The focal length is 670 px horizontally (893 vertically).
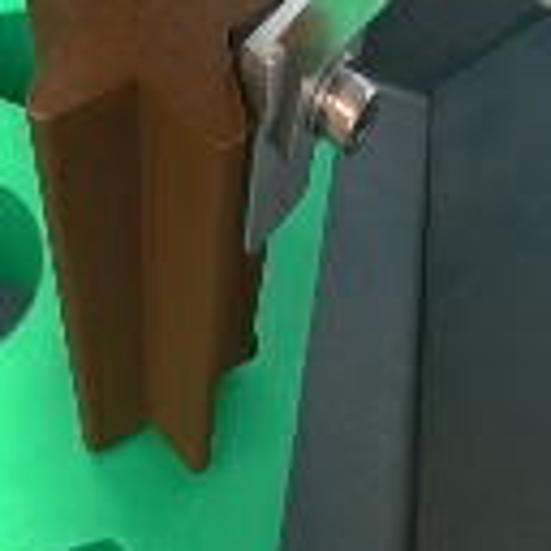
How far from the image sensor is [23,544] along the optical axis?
17.3 centimetres

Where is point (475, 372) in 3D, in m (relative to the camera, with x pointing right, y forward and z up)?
(0.072, 0.262, -0.027)

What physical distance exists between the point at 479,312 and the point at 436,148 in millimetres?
77

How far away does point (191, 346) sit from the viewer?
15.3 centimetres

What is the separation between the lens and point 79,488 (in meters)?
0.183

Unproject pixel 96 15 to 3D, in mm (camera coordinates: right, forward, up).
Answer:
(-34, 125, 38)

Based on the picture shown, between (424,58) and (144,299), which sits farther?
(424,58)

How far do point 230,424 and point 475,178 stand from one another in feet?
0.510

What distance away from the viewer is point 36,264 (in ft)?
0.763

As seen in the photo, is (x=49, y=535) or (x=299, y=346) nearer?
(x=49, y=535)

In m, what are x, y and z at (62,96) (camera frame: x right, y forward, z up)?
(-0.037, 0.111, 0.023)

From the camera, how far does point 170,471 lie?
0.191m

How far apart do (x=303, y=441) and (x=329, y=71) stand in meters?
0.158

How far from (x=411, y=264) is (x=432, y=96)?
7.8 centimetres

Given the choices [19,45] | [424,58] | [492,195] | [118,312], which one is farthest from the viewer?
[424,58]

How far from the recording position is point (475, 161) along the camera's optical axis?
1.010 feet

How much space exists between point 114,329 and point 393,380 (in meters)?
0.152

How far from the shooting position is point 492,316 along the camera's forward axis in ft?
0.879

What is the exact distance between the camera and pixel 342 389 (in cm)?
27.1

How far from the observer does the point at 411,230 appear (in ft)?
1.023

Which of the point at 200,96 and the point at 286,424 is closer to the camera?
the point at 200,96

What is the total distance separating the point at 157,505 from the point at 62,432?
0.032 m

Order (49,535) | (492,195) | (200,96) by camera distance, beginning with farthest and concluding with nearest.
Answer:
(492,195), (49,535), (200,96)
